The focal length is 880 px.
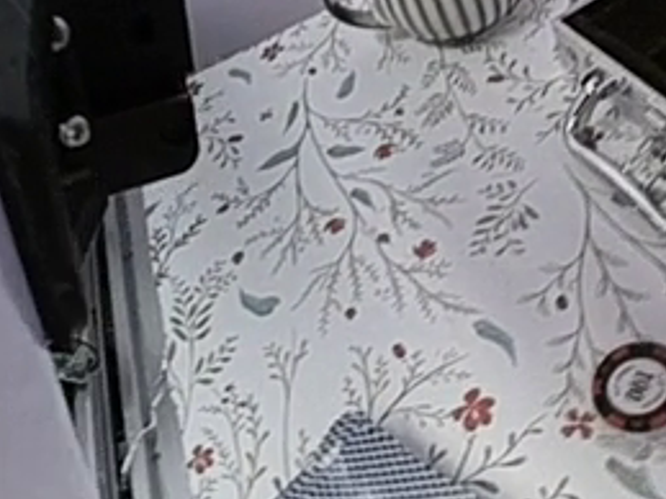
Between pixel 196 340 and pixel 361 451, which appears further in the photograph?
pixel 196 340

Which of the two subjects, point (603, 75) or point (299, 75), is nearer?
point (603, 75)

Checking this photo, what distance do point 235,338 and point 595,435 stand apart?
0.620 feet

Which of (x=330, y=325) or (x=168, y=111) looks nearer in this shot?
(x=168, y=111)

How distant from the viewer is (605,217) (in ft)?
1.346

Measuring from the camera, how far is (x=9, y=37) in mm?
128

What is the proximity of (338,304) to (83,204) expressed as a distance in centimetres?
27.2

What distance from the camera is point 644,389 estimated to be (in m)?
0.338

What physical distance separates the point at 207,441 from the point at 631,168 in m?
0.245

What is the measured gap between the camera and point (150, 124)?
0.188m

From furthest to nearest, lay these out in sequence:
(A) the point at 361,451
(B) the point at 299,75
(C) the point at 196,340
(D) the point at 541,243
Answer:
(B) the point at 299,75 → (C) the point at 196,340 → (D) the point at 541,243 → (A) the point at 361,451

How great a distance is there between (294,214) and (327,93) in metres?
0.101

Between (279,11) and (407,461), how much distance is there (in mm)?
442

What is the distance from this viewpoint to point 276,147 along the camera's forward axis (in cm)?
53.1

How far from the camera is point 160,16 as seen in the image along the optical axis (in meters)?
0.188

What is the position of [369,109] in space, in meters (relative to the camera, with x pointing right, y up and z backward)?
(0.022, 0.084, -0.526)

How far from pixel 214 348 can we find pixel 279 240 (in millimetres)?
73

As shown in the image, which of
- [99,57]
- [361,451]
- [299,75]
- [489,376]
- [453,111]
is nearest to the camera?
[99,57]

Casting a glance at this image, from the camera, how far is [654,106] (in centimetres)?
39.9

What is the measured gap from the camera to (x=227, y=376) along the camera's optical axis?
1.407 feet

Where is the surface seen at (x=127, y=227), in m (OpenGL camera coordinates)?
(-0.127, 0.013, -0.534)

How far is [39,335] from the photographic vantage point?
0.108 m

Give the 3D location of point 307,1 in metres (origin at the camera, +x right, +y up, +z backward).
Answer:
(-0.018, 0.196, -0.676)
